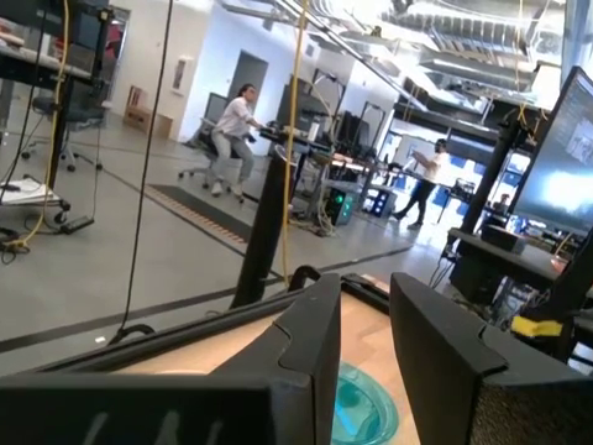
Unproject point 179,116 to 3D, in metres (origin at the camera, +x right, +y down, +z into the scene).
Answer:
(-1.728, -1.573, 6.114)

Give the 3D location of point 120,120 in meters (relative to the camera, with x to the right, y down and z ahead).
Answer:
(-2.565, -1.491, 6.053)

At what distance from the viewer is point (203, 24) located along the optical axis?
5.75 metres

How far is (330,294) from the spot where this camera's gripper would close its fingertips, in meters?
0.02

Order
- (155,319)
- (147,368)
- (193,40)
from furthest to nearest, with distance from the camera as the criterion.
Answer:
(193,40) > (155,319) > (147,368)

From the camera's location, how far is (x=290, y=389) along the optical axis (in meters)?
0.04

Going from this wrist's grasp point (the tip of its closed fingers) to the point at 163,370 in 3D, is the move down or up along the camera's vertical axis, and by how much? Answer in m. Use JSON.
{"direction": "down", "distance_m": 0.143}

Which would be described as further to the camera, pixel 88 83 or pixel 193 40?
pixel 193 40

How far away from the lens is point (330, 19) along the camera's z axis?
16.190 feet

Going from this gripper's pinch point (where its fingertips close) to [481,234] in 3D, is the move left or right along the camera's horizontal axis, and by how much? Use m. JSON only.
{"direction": "right", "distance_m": 0.588}

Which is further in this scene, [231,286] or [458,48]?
[458,48]

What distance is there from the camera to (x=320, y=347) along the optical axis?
2.56 inches

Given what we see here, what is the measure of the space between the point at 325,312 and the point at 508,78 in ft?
17.15

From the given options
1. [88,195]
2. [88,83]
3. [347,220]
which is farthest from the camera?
[347,220]

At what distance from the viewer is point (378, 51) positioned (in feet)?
16.68

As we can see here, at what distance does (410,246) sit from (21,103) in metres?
4.04

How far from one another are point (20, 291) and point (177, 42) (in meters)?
4.89

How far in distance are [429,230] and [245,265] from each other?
400.6 centimetres

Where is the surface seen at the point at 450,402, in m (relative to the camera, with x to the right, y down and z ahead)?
(0.026, 0.030, 0.065)

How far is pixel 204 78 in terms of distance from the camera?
19.463 feet

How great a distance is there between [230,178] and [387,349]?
441.6cm

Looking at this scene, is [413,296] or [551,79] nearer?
[413,296]

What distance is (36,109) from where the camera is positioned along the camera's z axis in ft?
11.24

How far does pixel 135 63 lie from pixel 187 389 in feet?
21.37

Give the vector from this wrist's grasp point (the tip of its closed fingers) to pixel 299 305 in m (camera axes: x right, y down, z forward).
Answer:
(-0.017, -0.003, -0.025)

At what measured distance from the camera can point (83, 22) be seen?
234.4 centimetres

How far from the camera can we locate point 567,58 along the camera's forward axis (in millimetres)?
3208
